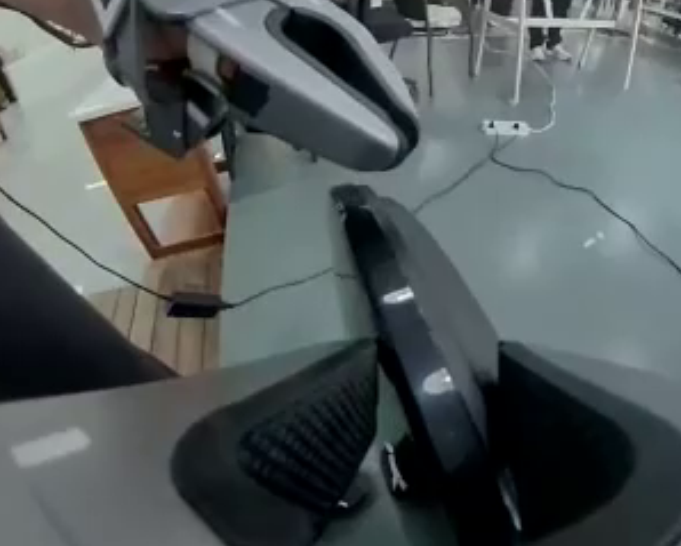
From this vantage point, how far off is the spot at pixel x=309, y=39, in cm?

roughly 16.4cm

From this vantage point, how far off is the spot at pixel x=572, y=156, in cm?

roughly 120.8cm

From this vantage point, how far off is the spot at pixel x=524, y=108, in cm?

roughly 152.8cm

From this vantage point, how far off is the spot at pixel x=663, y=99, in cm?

roughly 141.5cm

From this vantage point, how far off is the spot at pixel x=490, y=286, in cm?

roughly 91.4cm

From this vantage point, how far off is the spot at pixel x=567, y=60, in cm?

roughly 191.6cm

